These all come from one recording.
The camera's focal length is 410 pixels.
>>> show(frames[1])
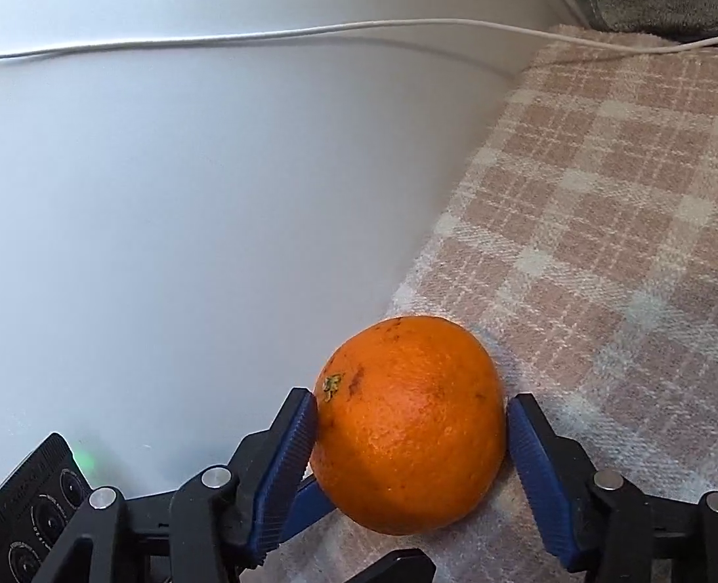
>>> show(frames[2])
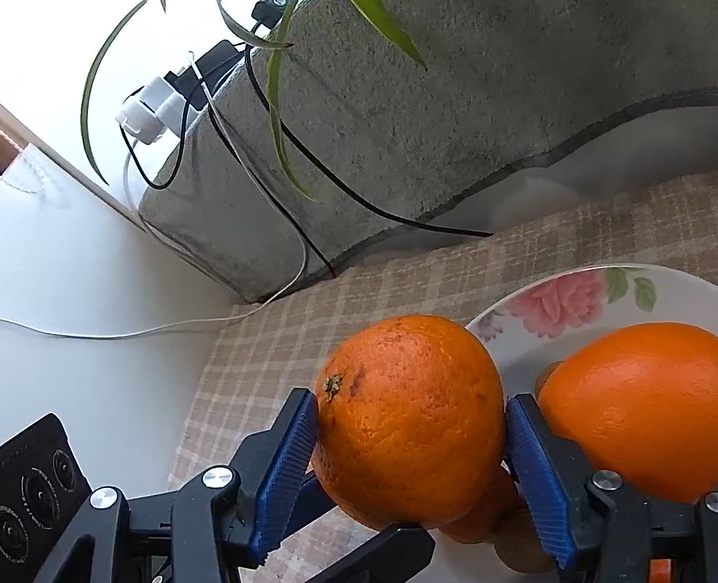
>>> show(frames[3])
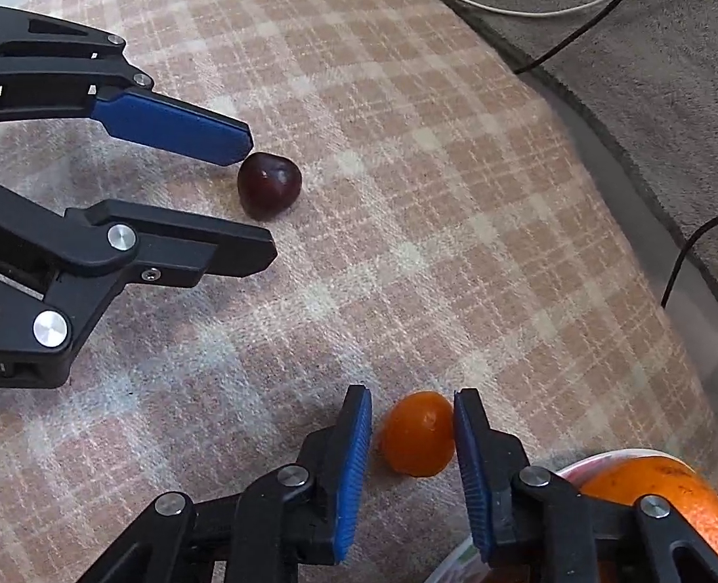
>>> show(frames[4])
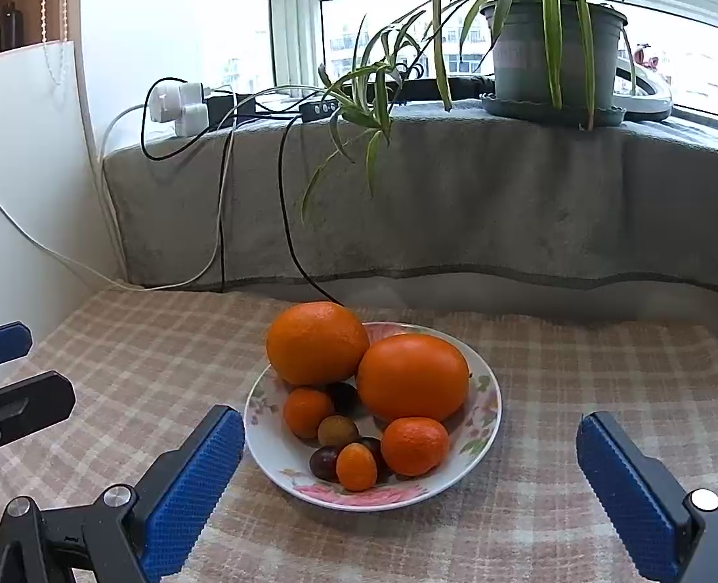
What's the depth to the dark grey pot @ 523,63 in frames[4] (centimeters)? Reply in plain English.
The depth is 30.2 centimetres.
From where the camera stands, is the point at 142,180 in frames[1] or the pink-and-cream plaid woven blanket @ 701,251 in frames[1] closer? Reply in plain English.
The pink-and-cream plaid woven blanket @ 701,251 in frames[1] is closer.
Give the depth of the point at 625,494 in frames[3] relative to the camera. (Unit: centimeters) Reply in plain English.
The depth is 7.8 centimetres.
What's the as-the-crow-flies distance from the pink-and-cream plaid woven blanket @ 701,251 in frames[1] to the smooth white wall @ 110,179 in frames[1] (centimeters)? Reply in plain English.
roughly 20.4 centimetres
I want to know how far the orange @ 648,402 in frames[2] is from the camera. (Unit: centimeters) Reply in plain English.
About 8.2 centimetres.
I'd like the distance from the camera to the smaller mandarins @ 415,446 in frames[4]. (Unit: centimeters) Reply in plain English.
It's about 21.7 centimetres away.
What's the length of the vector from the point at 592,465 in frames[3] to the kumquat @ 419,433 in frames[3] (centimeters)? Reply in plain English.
Looks like 5.8 centimetres.
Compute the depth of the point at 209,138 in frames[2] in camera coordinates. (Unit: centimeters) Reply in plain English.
30.0 centimetres or so.
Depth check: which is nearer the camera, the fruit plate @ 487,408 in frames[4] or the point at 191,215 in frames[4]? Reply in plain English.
Looks like the fruit plate @ 487,408 in frames[4].
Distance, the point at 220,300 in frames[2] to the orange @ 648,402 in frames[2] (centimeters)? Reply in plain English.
~53.9 centimetres
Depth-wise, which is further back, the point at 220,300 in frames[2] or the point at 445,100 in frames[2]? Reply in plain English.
The point at 220,300 in frames[2], it's more distant.
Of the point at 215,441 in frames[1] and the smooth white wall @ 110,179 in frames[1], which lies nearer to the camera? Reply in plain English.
The smooth white wall @ 110,179 in frames[1].
